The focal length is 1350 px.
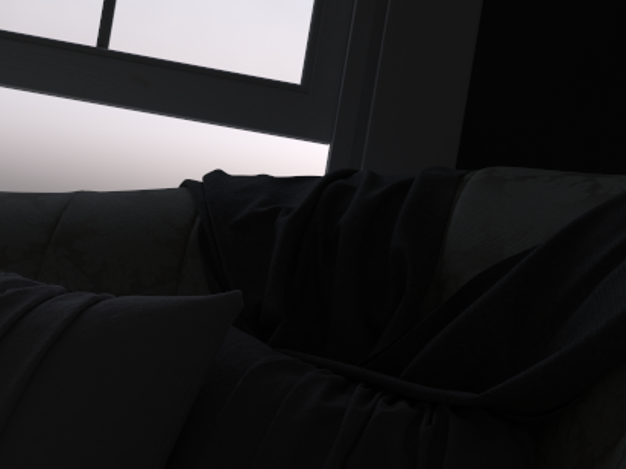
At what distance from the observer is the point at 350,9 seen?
2.67m

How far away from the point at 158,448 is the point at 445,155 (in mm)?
1122

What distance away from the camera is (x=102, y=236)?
205cm

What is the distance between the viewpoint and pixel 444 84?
8.53ft

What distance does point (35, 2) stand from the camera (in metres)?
2.67

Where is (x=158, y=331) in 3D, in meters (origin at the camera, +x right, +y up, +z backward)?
(-0.19, -0.12, -1.66)

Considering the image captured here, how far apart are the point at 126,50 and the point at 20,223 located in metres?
0.69

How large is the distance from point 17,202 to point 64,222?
10 cm

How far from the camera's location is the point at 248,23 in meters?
2.69

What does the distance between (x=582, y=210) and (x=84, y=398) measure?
0.70 meters

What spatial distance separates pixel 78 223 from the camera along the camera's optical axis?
81.7 inches

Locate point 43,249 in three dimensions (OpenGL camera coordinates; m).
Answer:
(-0.40, -0.02, -2.04)

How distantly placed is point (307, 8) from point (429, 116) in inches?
13.2

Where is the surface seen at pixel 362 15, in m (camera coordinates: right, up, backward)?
(0.10, 0.42, -2.62)

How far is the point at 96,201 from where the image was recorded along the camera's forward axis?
2.14 meters

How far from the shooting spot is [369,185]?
2.04 meters

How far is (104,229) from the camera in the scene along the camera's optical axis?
2.06 m
